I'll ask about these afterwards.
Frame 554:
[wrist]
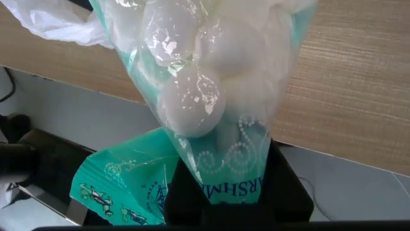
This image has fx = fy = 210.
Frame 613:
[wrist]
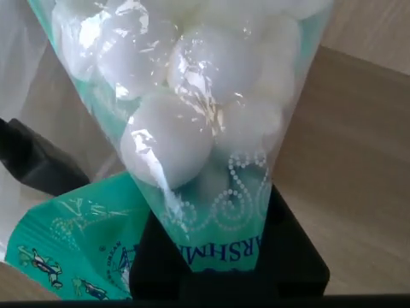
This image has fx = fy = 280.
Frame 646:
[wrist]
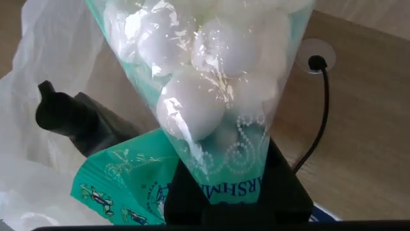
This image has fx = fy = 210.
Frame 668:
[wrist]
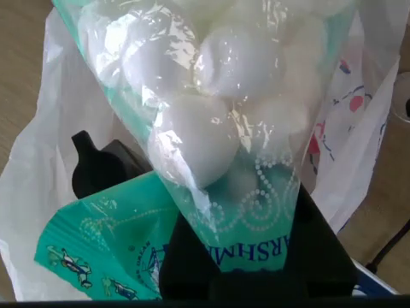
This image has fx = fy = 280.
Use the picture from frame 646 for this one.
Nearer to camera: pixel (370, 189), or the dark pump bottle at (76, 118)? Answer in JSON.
{"answer": "dark pump bottle at (76, 118)"}

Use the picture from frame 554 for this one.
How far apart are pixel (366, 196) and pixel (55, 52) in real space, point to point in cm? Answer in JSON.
{"answer_cm": 128.3}

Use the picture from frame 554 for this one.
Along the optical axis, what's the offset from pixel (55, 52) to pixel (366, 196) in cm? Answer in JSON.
{"answer_cm": 50.0}

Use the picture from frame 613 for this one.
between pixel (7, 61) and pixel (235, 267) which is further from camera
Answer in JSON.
{"answer": "pixel (7, 61)"}

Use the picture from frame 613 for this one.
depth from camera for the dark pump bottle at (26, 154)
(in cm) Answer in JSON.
{"answer_cm": 24.2}

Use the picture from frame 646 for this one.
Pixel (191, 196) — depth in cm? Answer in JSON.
{"answer_cm": 7.5}

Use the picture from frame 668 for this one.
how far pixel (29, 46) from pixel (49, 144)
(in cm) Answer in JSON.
{"answer_cm": 24.2}

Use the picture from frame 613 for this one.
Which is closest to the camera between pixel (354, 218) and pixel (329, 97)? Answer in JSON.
{"answer": "pixel (354, 218)"}

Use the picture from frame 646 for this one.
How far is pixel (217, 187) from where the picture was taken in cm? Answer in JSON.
{"answer_cm": 7.3}

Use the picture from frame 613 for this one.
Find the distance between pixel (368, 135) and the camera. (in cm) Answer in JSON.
{"answer_cm": 36.5}

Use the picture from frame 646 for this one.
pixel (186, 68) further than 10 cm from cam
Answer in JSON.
{"answer": false}

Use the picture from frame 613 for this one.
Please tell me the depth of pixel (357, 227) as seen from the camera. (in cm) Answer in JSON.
{"answer_cm": 32.2}

